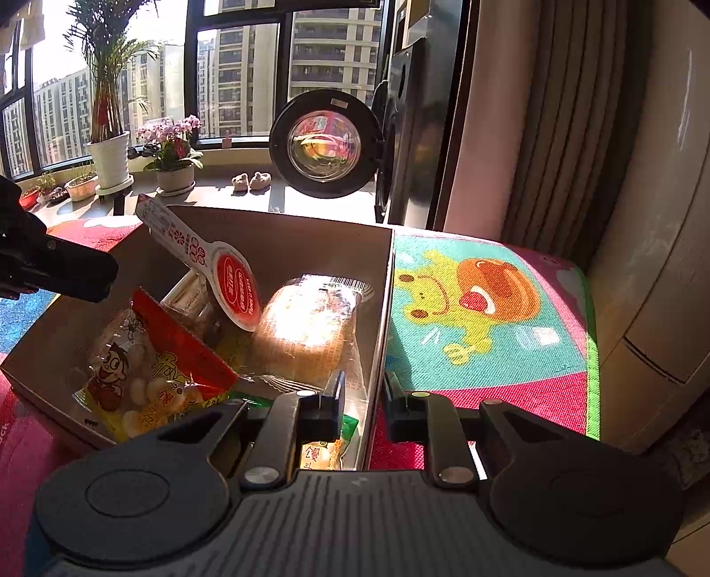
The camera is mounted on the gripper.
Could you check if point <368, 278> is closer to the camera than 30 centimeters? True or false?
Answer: true
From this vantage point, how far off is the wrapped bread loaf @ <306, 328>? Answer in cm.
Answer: 18.6 centimeters
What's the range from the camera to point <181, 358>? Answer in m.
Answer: 0.154 meters
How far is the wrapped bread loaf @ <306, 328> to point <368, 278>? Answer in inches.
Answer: 2.8 inches
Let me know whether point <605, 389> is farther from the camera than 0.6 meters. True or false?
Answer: false
